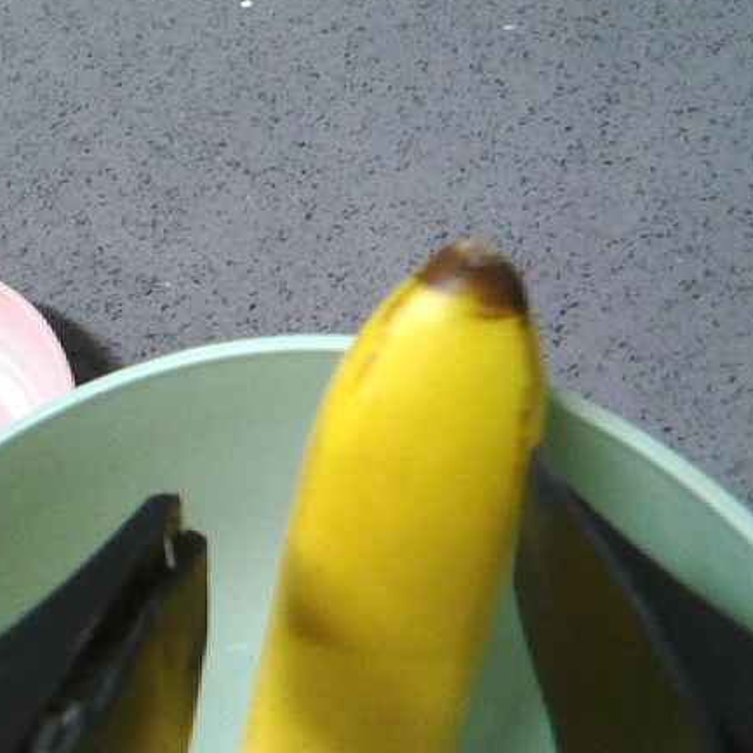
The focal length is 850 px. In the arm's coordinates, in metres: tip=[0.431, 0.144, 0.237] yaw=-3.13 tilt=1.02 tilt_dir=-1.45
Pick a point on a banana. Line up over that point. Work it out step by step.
Banana: at (426, 430)
Spot straight below the gripper: (388, 607)
Offset right in the image ≈ 0.010 m
Offset up in the image ≈ 0.019 m
Image right, in the arm's axes = (cos(yaw), sin(yaw)) = (cos(-3.13), sin(-3.13)) = (-1.000, -0.012)
Image up, in the arm's axes = (-sin(yaw), cos(yaw)) = (0.012, -1.000)
Move = offset right · image right + offset up · image up = 0.010 · (-1.000, -0.012) + 0.019 · (0.012, -1.000) = (-0.010, -0.019) m
Target = tip + move = (0.431, 0.144) + (-0.010, -0.019) = (0.421, 0.125) m
Distance to move = √((-0.010)² + (-0.019)²) = 0.021 m
Lined up to begin with (within 0.02 m)? 0.021 ≥ 0.02, so no
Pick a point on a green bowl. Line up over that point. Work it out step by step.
Green bowl: at (207, 423)
Spot straight below the gripper: (388, 607)
Offset right in the image ≈ -0.038 m
Offset up in the image ≈ 0.045 m
Image right, in the arm's axes = (cos(yaw), sin(yaw)) = (cos(-3.13), sin(-3.13)) = (-1.000, -0.012)
Image up, in the arm's axes = (-sin(yaw), cos(yaw)) = (0.012, -1.000)
Move = offset right · image right + offset up · image up = -0.038 · (-1.000, -0.012) + 0.045 · (0.012, -1.000) = (0.039, -0.045) m
Target = tip + move = (0.431, 0.144) + (0.039, -0.045) = (0.470, 0.099) m
Distance to move = √(0.039² + (-0.045)²) = 0.060 m
Lined up to begin with (within 0.02 m)? 0.060 ≥ 0.02, so no
